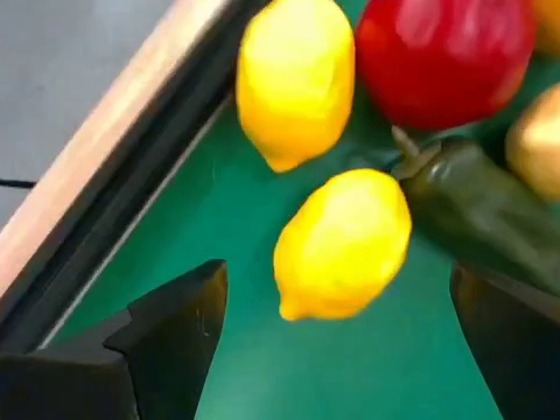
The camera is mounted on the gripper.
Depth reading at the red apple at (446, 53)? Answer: 12.7 cm
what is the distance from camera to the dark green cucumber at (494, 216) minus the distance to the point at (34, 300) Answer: -2.4 cm
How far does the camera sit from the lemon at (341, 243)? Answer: 13.7 cm
